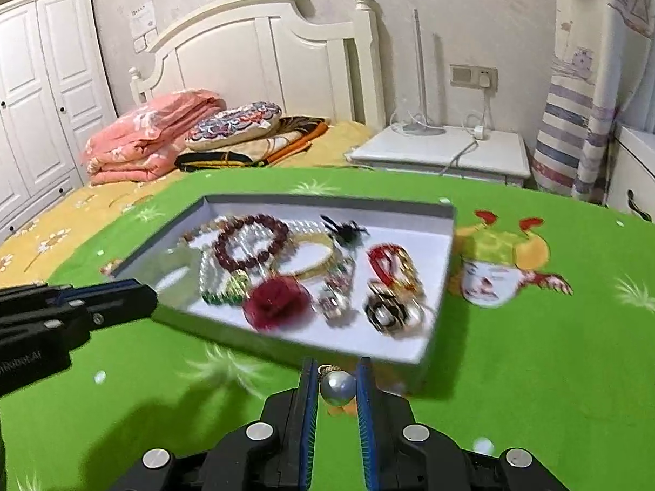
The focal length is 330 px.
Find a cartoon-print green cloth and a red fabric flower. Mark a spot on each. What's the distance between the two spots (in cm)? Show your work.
Cartoon-print green cloth: at (575, 363), depth ~ 17.1 cm
Red fabric flower: at (275, 304), depth ~ 22.5 cm
Offset in the image plane ~ 19.9 cm
Depth offset = 22.5 - 17.1 = 5.4 cm
Total distance = sqrt(offset in the image plane**2 + depth offset**2) = sqrt(19.9**2 + 5.4**2) = 20.6 cm
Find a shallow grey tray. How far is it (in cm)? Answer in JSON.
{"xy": [278, 344], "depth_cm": 19.5}
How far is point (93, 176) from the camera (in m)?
1.383
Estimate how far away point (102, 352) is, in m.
0.239
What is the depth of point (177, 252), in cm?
31.2
